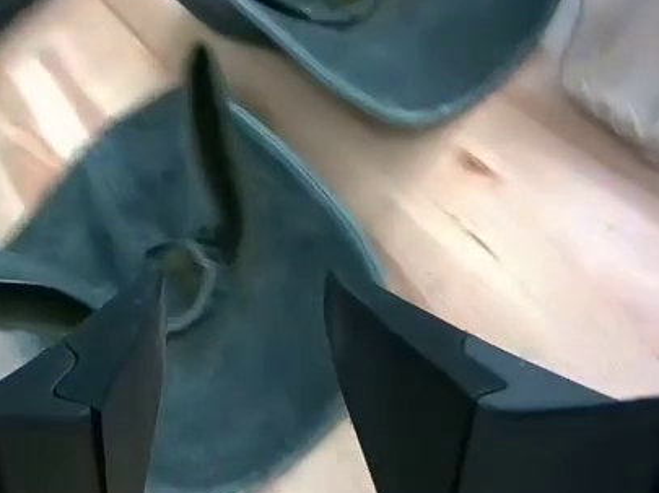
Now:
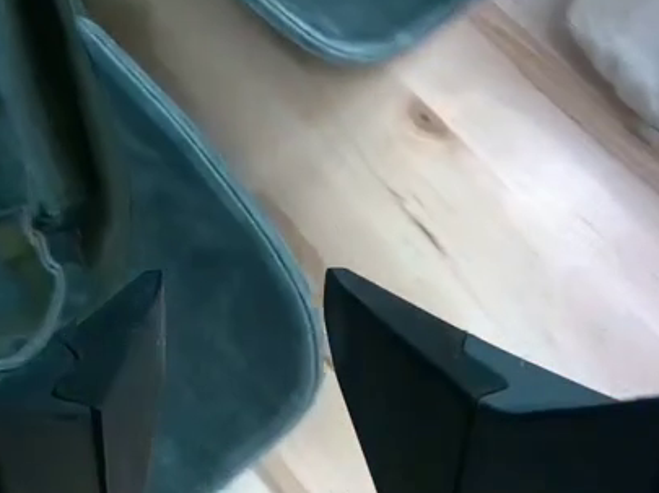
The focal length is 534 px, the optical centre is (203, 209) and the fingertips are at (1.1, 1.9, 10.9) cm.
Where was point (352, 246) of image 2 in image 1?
[421, 254]
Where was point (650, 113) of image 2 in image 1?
[640, 138]
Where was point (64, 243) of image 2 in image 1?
[214, 252]
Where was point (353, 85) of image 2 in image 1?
[415, 145]
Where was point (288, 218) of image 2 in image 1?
[373, 237]
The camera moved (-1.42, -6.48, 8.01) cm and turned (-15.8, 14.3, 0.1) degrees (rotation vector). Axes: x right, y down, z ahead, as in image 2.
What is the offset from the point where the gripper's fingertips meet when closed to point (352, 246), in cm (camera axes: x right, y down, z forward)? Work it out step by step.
In image 1: (421, 254)
Lens distortion: small
Without the rotation = (421, 254) rotated by (15.8, -14.3, -0.1) degrees = (278, 106)
Shift in y = 106 - 246 = -140 px
Pixels from centre = 106 - 209 = -103 px
Depth = (focal length * move down - pixels from centre * move ahead) / shift = (534 * (-6.48) - (-103) * 8.01) / (-140) = (-3460.32 - (-825.03)) / (-140) = -2635.29 / (-140) = 18.8 cm
Right of the camera = (x - centre x) * depth / focal length = (352 - 203) * 18.8 / 534 = 5.2 cm
Down from the camera = (y - centre y) * depth / focal length = (246 - 209) * 18.8 / 534 = 1.3 cm
From the fingertips = (right, down, depth) - fingertips = (5.2, 1.3, 18.8) - (1.1, 1.9, 10.9) = (4.1, -0.6, 7.9) cm
Would the fingertips close on that exact spot? no
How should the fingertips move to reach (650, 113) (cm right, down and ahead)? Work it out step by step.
In image 1: (640, 138)
Lens distortion: small
Without the rotation = (640, 138) rotated by (15.8, -14.3, -0.1) degrees = (473, 1)
Shift in x = 473 - 650 = -177 px
Pixels from centre = 473 - 203 = 270 px
Depth = (focal length * move right - pixels from centre * move ahead) / shift = (534 * (-1.42) - 270 * 8.01) / (-177) = (-758.28 - 2162.7) / (-177) = -2920.98 / (-177) = 16.5 cm
Right of the camera ~ 14.0 cm
Down from the camera ~ -3.0 cm
From the fingertips = (right, down, depth) - fingertips = (14.0, -3.0, 16.5) - (1.1, 1.9, 10.9) = (12.9, -4.9, 5.6) cm
Would the fingertips close on that exact spot? no
